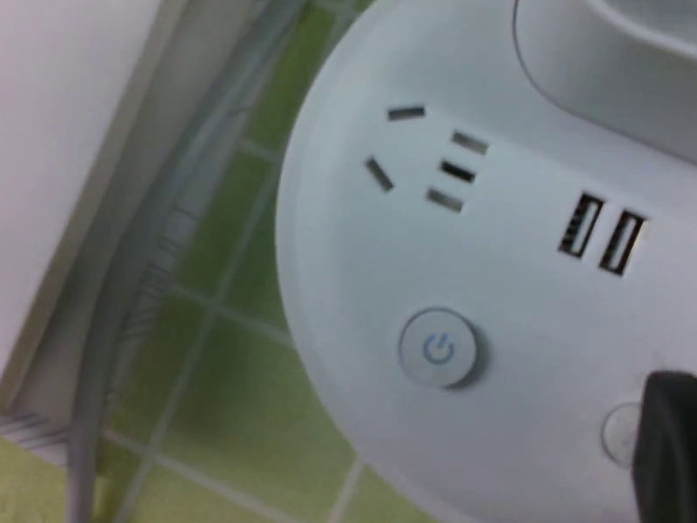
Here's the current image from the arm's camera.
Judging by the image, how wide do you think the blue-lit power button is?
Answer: about 15 millimeters
